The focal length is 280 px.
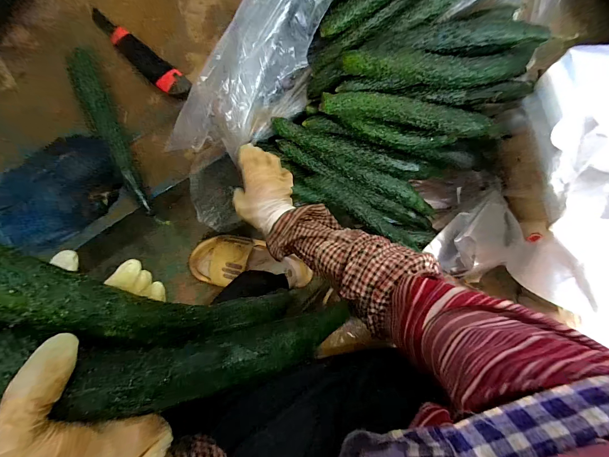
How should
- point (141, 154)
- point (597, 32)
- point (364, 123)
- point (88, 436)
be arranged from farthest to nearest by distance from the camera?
point (597, 32)
point (141, 154)
point (364, 123)
point (88, 436)

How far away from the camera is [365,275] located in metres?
0.29

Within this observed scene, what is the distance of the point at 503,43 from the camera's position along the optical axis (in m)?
0.40

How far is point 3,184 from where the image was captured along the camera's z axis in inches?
18.23

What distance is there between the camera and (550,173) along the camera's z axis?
0.41 meters

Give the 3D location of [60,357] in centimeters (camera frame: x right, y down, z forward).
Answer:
(-12.8, 6.8, 14.9)

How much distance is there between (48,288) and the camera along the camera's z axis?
0.17m

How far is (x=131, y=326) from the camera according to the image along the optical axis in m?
0.19

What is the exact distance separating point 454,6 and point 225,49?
0.34m

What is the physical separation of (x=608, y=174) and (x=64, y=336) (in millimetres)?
576

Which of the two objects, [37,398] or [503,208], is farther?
[503,208]

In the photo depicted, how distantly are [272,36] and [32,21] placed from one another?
426 mm

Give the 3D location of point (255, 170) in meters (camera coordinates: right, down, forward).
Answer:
(-0.071, -0.084, 0.407)

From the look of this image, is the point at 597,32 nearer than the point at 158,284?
No

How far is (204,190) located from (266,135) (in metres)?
0.14

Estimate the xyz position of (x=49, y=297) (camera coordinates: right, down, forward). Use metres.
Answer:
(-0.148, 0.040, 0.164)

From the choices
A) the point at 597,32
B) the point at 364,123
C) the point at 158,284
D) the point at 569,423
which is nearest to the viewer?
the point at 569,423

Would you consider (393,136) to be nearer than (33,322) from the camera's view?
No

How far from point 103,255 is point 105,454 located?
47.0 cm

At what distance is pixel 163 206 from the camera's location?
0.59 m

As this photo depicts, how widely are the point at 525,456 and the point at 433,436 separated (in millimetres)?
40

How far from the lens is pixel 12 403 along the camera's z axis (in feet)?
0.45

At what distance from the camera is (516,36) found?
39.9 centimetres
